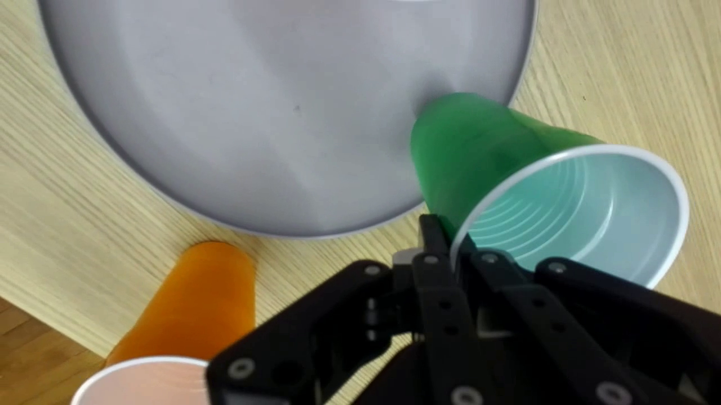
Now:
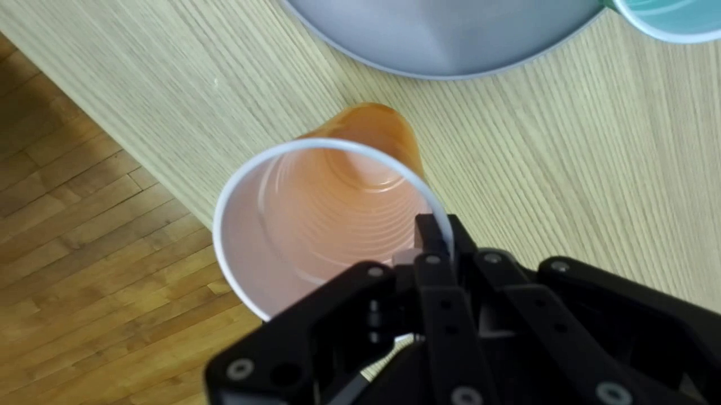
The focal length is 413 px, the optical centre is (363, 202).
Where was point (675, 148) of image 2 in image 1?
hidden
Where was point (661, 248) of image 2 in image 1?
hidden
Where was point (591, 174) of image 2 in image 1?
hidden
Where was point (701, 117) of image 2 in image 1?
hidden
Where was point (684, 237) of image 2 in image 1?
hidden
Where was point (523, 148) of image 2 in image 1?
hidden
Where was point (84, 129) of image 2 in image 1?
hidden
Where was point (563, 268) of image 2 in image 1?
on the gripper
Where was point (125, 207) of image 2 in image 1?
hidden
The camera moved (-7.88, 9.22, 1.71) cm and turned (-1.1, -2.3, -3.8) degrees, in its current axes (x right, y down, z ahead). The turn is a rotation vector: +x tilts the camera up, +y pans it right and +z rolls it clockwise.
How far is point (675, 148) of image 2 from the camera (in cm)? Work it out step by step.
Same point in image 1: hidden, so can't triangulate
Depth: about 32.2 cm
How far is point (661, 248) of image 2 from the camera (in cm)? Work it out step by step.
Same point in image 1: hidden, so can't triangulate
Depth: about 37.1 cm
